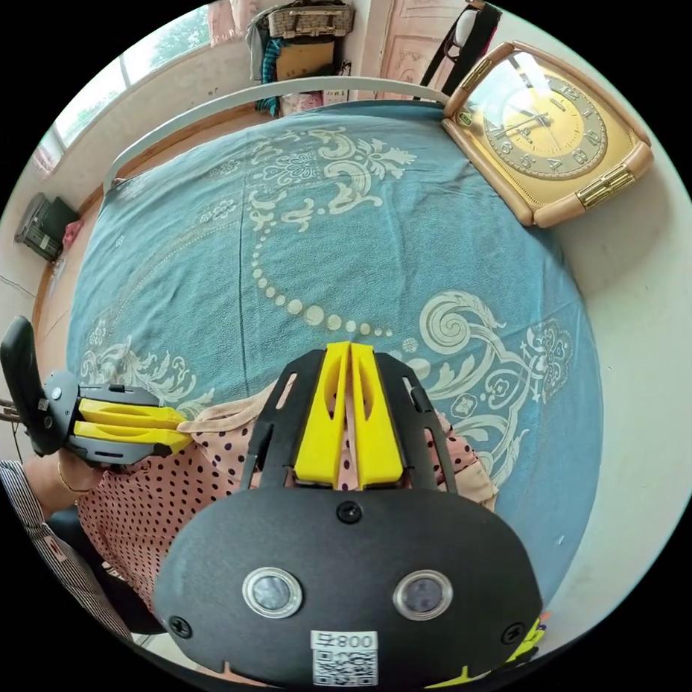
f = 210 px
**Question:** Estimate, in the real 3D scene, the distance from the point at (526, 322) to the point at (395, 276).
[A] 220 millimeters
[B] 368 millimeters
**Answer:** [A]

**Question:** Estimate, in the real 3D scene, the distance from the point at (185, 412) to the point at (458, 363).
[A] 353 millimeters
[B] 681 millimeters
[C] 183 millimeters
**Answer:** [A]

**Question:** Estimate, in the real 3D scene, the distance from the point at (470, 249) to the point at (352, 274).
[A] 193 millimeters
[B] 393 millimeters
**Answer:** [A]

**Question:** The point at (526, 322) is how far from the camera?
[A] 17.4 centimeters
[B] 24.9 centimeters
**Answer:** [B]

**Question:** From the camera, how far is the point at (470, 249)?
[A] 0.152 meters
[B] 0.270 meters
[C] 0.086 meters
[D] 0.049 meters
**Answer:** [B]

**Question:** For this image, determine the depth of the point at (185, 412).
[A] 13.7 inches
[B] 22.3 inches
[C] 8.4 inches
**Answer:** [C]

